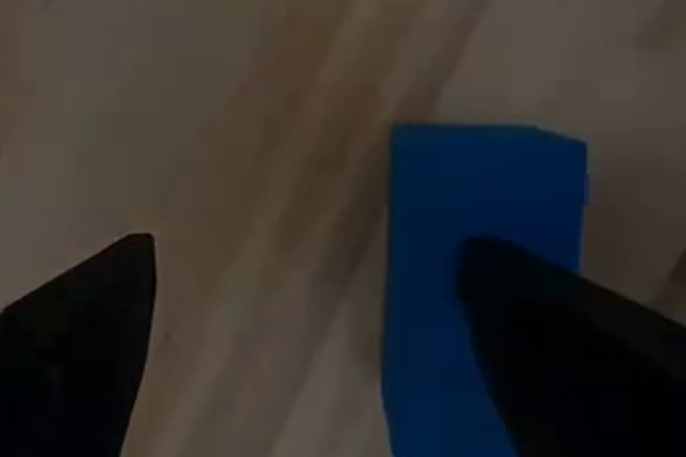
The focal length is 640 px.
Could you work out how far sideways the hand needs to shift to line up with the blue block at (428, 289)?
Right 0.8 inches.
